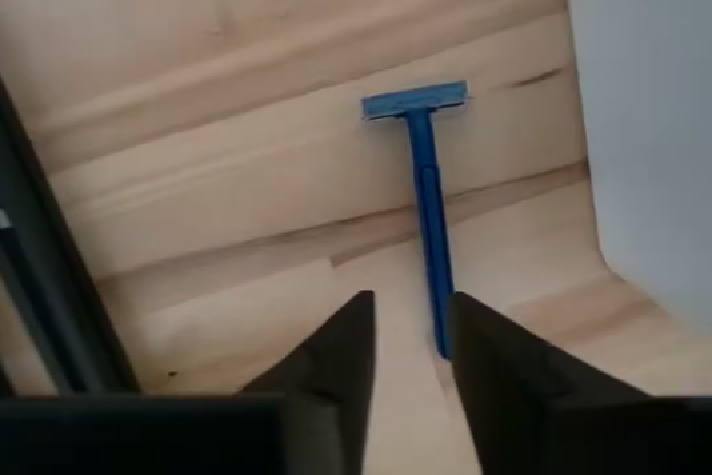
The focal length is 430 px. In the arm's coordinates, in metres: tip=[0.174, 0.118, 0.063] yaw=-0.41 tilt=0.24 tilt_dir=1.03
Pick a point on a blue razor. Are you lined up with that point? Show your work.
Blue razor: pixel (424, 195)
Going straight down, the gripper lands at: (393, 263)
Error right in the image ≈ 0.012 m
Error up in the image ≈ 0.029 m
Image right, in the arm's axes = (cos(yaw), sin(yaw)) = (cos(-0.41), sin(-0.41)) = (0.917, -0.399)
Image up, in the arm's axes = (-sin(yaw), cos(yaw)) = (0.399, 0.917)
Move = error right · image right + error up · image up = 0.012 · (0.917, -0.399) + 0.029 · (0.399, 0.917) = (0.023, 0.022) m
New position = tip + move = (0.174, 0.118) + (0.023, 0.022) = (0.197, 0.140) m
Distance to move = √(0.023² + 0.022²) = 0.032 m
Lined up (within 0.02 m)? 0.032 ≥ 0.02, so no
